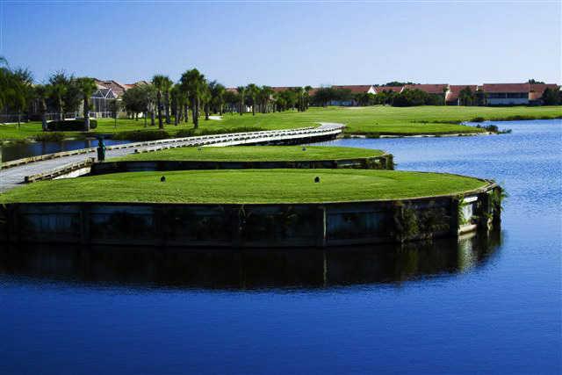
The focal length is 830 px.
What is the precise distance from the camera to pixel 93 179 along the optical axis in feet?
133

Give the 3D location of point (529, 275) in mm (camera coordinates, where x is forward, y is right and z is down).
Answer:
(26531, 7952, 2805)

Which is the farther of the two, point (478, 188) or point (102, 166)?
point (102, 166)

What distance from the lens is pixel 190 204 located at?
1179 inches

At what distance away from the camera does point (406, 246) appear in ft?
98.2

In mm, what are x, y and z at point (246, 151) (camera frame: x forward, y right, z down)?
(59219, -2473, -2567)

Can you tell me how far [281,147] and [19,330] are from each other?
144 feet

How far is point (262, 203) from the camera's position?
98.1 feet

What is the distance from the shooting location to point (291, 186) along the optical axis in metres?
35.3

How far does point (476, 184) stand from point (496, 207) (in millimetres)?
1540

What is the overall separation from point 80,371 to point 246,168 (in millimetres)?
30714

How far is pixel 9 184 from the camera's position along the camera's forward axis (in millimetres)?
39688

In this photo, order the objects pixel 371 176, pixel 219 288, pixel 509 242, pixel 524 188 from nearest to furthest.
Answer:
pixel 219 288 < pixel 509 242 < pixel 371 176 < pixel 524 188

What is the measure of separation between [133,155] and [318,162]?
14916mm

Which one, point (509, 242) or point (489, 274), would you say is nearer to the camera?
point (489, 274)

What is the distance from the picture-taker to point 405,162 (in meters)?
68.2

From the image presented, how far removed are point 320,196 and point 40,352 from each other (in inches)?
587

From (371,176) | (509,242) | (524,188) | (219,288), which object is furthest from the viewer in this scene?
(524,188)

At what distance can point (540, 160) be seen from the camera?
68.4m

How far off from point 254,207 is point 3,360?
12042 millimetres

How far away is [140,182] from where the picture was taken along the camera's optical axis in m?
38.4

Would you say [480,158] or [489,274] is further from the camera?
[480,158]

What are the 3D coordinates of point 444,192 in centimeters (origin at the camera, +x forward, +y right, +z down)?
(3319, 654, 21)
